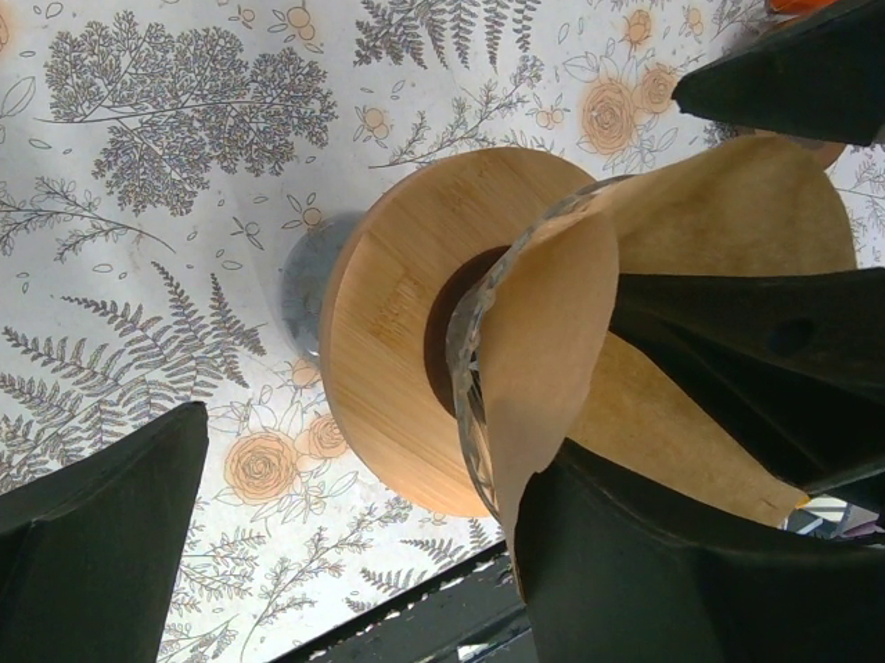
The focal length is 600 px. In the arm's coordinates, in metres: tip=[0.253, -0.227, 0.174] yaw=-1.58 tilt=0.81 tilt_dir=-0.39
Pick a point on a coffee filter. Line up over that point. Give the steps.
Coffee filter: pixel (553, 324)
Going straight down, the gripper lands at: (317, 388)
Error right in the image ≈ 0.025 m
Error up in the image ≈ 0.026 m
Image right, in the arm's axes = (cos(yaw), sin(yaw)) = (cos(-1.58), sin(-1.58)) = (-0.009, -1.000)
Image up, in the arm's axes = (-sin(yaw), cos(yaw)) = (1.000, -0.009)
Move = error right × image right + error up × image up = 0.025 × (-0.009, -1.000) + 0.026 × (1.000, -0.009) = (0.026, -0.025) m
New position = tip + move = (0.253, -0.227) + (0.026, -0.025) = (0.279, -0.252) m
Distance to move = √(0.026² + (-0.025)²) = 0.036 m
Lined up already (within 0.02 m)? 0.036 ≥ 0.02, so no
